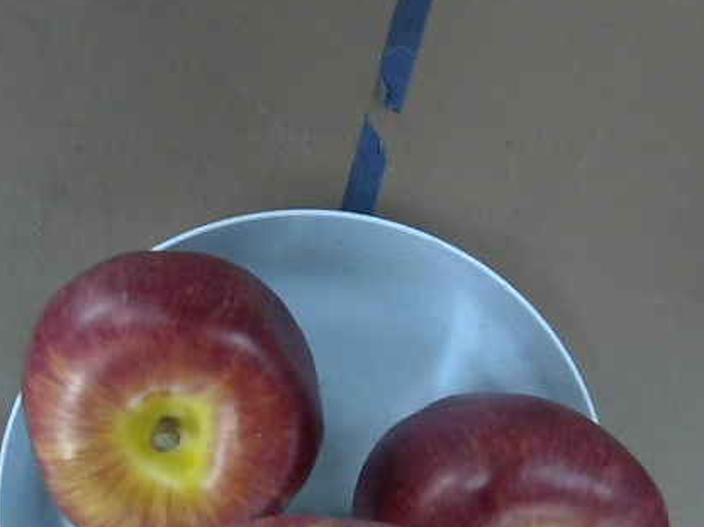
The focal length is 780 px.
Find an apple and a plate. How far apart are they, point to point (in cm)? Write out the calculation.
Apple: pixel (172, 405), depth ≈ 17.6 cm
Plate: pixel (409, 324), depth ≈ 23.5 cm
Gap across the image ≈ 6.7 cm
Depth gap = 23.5 - 17.6 = 5.9 cm
Total distance = √(gap across the image² + depth gap²) = √(6.7² + 5.9²) = 8.9 cm
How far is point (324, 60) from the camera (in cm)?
23.0
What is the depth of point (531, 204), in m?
0.237
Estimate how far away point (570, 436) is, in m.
0.190
